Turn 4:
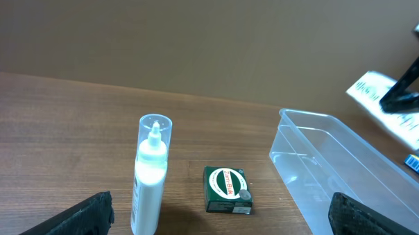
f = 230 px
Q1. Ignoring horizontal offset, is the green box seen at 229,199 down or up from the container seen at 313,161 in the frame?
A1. Down

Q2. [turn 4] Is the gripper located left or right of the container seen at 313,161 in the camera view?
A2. Left

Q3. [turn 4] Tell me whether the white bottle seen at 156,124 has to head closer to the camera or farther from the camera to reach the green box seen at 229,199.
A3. Farther

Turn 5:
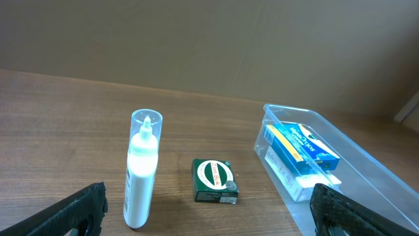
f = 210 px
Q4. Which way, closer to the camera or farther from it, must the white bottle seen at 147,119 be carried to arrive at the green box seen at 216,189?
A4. Farther

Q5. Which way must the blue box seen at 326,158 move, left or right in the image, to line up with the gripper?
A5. Left

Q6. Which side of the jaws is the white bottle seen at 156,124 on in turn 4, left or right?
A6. Left

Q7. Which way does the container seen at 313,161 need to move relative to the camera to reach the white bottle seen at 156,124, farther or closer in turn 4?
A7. Closer

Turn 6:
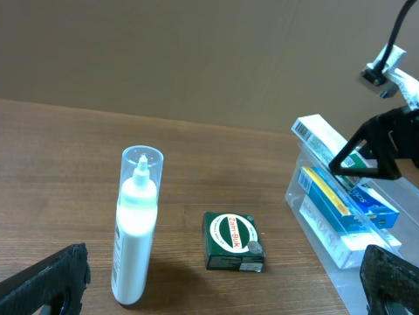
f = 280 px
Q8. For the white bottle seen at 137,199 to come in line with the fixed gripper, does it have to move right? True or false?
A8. True

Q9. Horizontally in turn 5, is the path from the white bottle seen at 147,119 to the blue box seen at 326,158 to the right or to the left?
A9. Right

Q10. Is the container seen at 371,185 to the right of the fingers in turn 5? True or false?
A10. True

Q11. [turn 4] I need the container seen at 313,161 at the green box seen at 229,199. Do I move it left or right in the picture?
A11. Left

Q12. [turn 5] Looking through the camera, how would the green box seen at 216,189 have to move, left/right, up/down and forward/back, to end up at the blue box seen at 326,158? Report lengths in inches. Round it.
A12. Right 7 inches; up 1 inch; forward 1 inch

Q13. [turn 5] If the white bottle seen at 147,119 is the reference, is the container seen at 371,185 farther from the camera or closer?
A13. Farther

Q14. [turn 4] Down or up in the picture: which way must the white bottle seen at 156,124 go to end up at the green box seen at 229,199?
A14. Down

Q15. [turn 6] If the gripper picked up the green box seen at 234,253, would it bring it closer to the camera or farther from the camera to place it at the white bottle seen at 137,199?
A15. Closer

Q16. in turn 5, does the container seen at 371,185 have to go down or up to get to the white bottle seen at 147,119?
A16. Up

